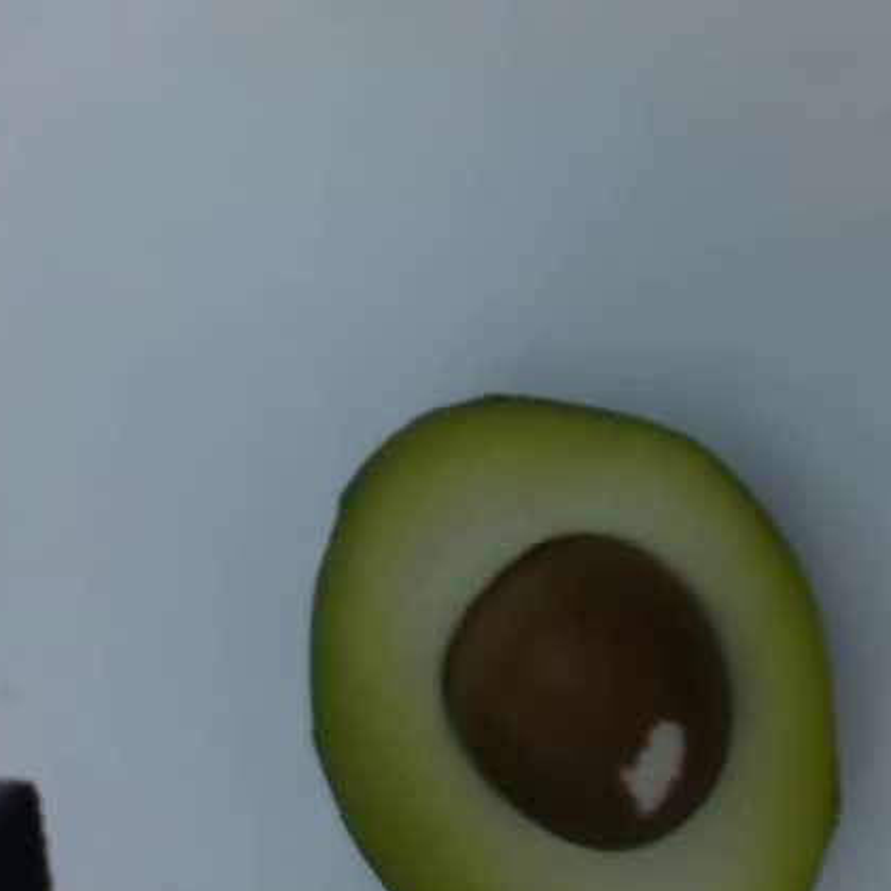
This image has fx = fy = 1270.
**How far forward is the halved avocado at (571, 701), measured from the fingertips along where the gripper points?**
3.6 cm.

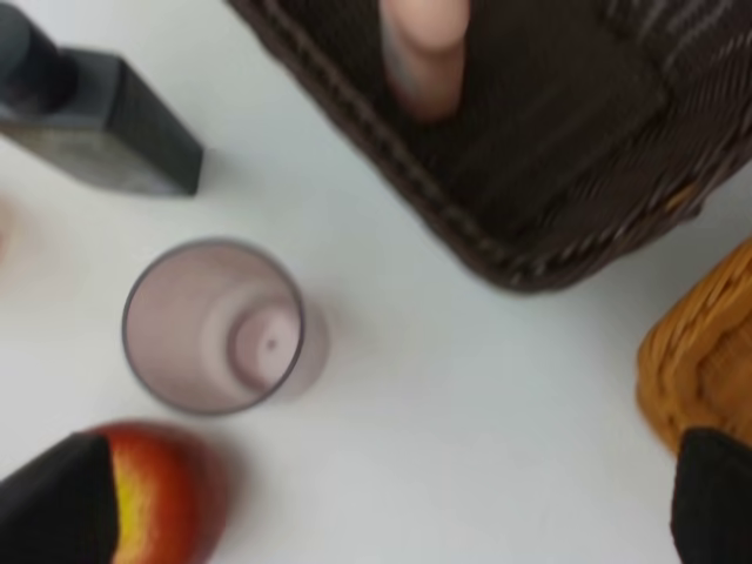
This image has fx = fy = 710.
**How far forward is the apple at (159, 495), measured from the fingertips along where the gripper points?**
13.8 cm.

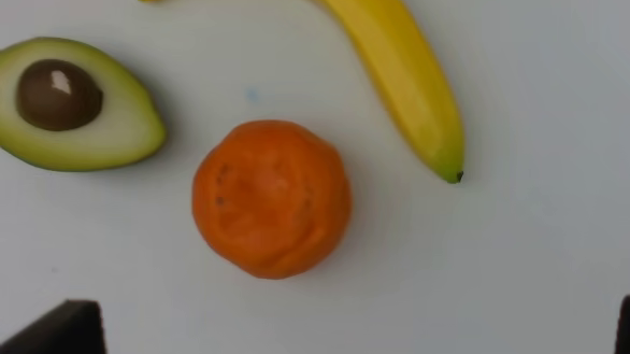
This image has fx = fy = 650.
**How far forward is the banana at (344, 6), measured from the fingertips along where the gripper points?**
22.4 cm.

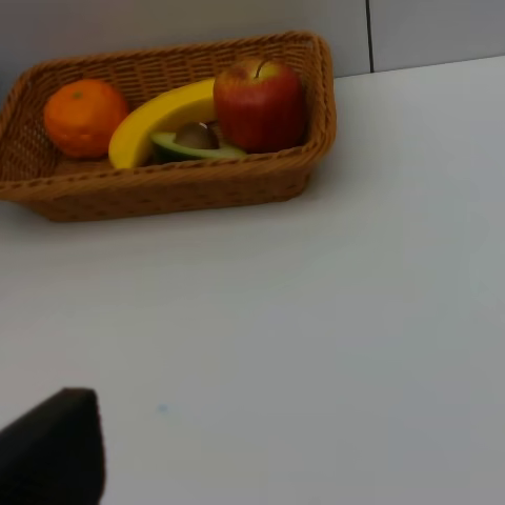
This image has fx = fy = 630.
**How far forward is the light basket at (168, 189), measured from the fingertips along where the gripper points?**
39.2 cm.

